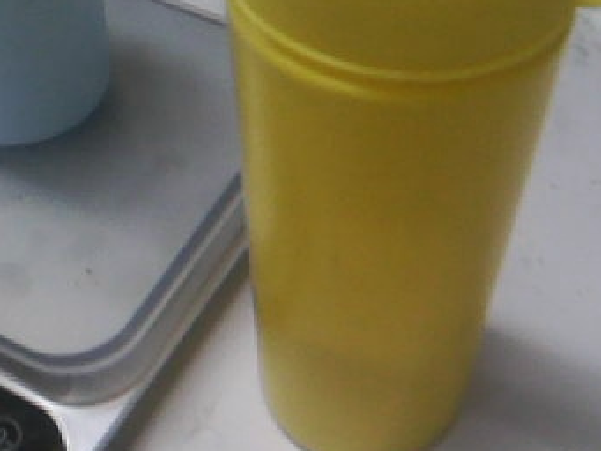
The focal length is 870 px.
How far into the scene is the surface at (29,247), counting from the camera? 25.4 centimetres
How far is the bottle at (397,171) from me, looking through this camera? 15.3 centimetres
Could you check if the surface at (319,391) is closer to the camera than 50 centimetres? yes
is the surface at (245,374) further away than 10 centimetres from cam yes
